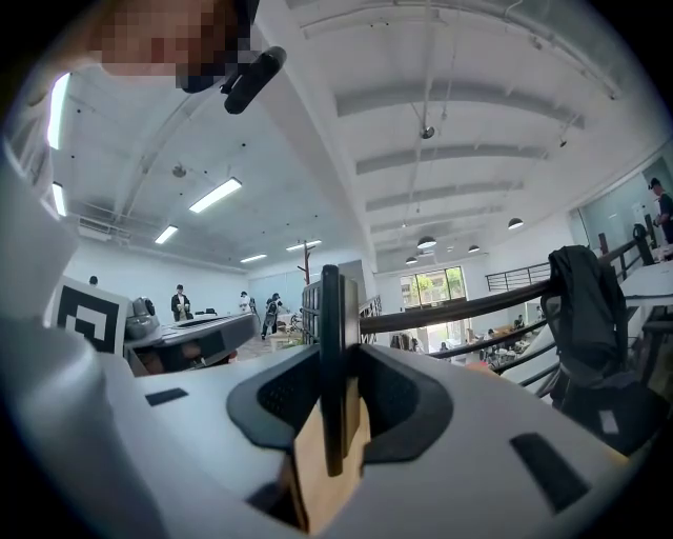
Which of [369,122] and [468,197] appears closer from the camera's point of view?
[369,122]

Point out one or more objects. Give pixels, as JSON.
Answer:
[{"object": "calculator", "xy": [332, 347]}]

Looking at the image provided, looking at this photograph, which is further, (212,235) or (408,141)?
(212,235)

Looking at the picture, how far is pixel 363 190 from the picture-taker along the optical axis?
12.418 ft

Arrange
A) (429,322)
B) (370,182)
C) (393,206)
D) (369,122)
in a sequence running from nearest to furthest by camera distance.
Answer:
1. (429,322)
2. (369,122)
3. (370,182)
4. (393,206)

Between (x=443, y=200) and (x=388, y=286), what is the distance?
3.84 meters

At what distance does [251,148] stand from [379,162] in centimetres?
243.6

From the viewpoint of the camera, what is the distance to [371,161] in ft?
9.62

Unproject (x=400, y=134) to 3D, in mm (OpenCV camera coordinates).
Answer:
(1028, -2381, 2229)

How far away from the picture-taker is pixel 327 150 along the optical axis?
96.9cm

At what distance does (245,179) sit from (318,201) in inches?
73.13

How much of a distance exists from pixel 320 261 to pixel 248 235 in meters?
2.78

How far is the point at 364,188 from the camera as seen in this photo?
3745 mm

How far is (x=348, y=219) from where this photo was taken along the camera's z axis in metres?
2.10

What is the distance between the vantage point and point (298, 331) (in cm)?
184.5

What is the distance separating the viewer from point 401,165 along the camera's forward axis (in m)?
2.83

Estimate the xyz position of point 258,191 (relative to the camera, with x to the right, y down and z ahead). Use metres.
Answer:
(-1.933, -1.792, 3.214)

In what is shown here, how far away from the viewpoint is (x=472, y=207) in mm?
4437
